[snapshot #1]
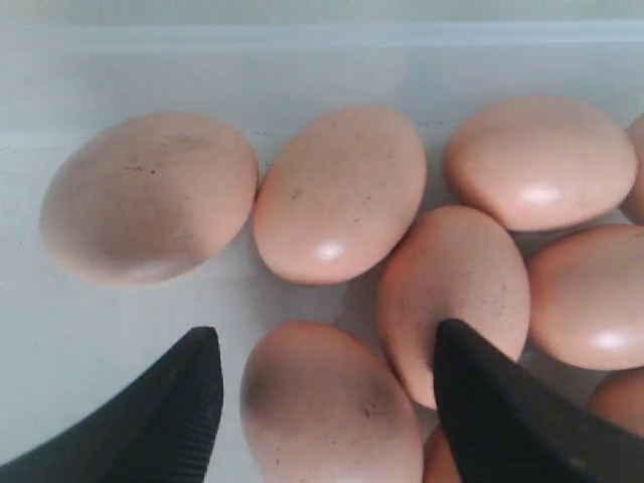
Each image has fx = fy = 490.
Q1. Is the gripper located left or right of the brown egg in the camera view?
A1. right

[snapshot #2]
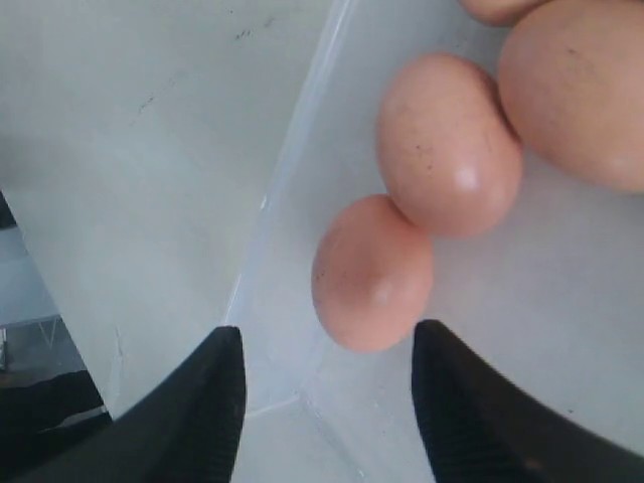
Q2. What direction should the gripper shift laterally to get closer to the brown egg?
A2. right

